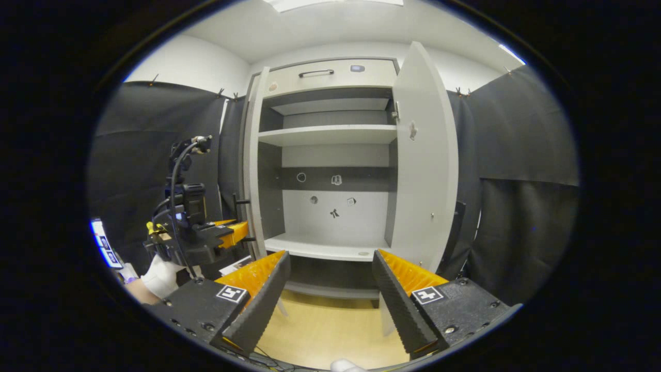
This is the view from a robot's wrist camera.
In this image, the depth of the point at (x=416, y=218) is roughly 19.8 centimetres.
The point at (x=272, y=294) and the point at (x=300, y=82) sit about 43.1 centimetres from each other.
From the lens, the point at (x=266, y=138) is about 38.7 centimetres away.
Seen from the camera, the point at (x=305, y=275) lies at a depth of 47.1 centimetres.
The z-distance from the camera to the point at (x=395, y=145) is 38.4 centimetres.
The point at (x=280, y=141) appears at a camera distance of 43.5 centimetres.
